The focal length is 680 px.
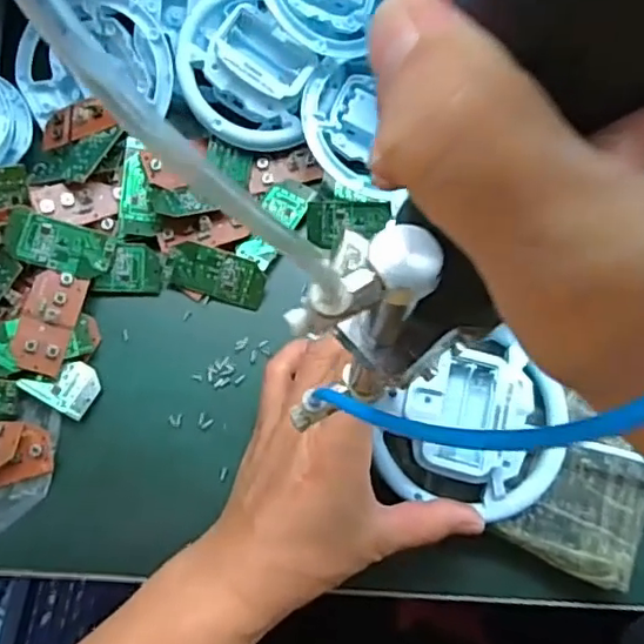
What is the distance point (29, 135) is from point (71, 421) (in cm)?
18.1

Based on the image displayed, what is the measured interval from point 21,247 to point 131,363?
9.2 centimetres

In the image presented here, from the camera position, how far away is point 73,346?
1.271 feet

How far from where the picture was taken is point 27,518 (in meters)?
0.361

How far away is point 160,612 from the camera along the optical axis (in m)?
0.311

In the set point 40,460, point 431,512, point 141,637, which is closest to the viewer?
point 141,637

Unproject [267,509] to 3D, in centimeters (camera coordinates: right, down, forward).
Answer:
(-2.6, 8.3, 31.7)

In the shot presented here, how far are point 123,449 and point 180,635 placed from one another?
117mm

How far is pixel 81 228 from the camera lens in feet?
1.299

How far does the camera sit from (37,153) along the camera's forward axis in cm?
41.3

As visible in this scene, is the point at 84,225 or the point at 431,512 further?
the point at 84,225

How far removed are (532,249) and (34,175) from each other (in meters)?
0.382

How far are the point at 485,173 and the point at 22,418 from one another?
358mm

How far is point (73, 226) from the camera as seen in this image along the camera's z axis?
0.394m

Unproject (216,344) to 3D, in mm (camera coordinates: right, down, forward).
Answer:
(-63, 11, 400)

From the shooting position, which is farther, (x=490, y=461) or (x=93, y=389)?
(x=93, y=389)

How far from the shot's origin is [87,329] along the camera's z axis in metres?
0.394

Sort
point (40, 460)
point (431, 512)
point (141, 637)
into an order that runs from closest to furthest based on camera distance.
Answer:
point (141, 637) → point (431, 512) → point (40, 460)

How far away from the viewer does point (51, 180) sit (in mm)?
395

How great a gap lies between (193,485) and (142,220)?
15.7 centimetres

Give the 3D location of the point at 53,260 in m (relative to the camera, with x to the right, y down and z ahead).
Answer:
(-0.158, -0.037, 0.387)

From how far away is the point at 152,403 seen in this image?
394 mm
